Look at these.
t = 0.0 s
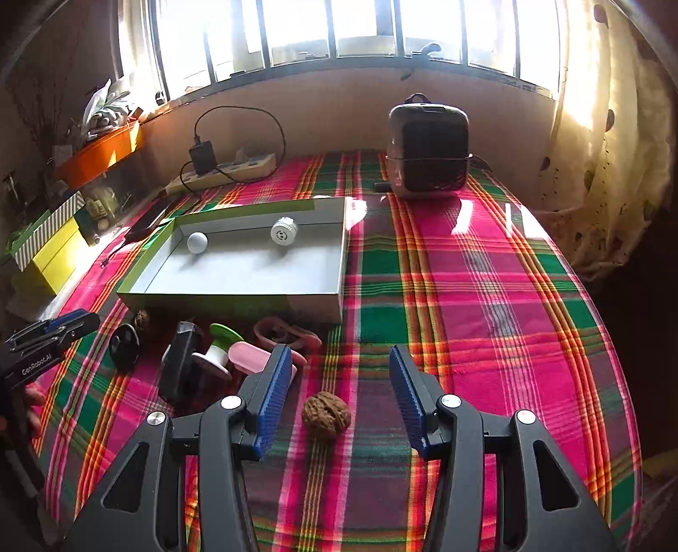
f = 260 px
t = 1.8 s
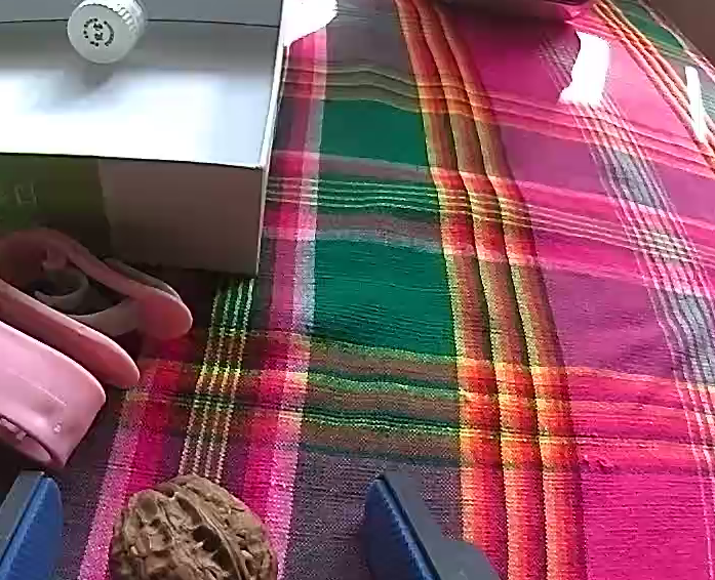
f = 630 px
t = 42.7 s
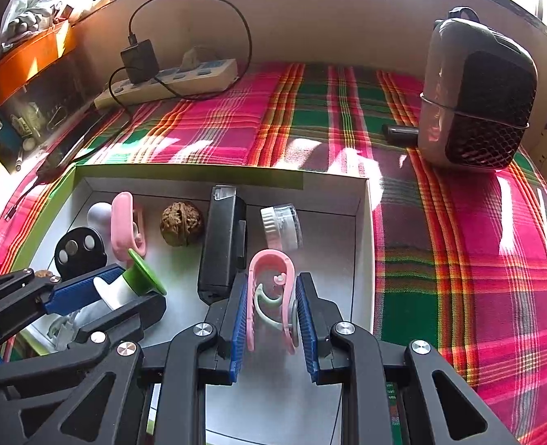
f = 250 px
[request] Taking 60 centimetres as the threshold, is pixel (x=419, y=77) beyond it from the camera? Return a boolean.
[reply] false
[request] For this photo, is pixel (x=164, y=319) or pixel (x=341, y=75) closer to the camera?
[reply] pixel (x=164, y=319)
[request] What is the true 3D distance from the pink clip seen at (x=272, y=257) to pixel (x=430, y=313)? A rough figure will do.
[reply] 10 centimetres
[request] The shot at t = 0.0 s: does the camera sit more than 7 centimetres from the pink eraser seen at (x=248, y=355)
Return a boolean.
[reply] true
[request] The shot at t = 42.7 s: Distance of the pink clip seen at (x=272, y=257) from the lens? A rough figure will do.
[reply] 12 centimetres
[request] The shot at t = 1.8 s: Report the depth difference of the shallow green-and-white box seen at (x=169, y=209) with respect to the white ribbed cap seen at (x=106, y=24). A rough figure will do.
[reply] -6 centimetres
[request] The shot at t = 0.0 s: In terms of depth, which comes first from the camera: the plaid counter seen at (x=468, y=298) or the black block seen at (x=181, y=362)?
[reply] the black block
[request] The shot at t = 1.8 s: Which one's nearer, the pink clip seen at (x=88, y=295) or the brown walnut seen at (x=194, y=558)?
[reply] the brown walnut
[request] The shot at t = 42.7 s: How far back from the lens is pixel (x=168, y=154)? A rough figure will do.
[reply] 22 centimetres
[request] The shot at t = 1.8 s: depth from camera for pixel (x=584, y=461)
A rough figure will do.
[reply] 14 centimetres
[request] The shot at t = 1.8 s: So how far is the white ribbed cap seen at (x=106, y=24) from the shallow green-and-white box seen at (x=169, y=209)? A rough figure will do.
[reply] 11 centimetres
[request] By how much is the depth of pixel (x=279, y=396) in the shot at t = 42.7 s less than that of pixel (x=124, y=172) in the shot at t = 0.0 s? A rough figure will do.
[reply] 35 centimetres
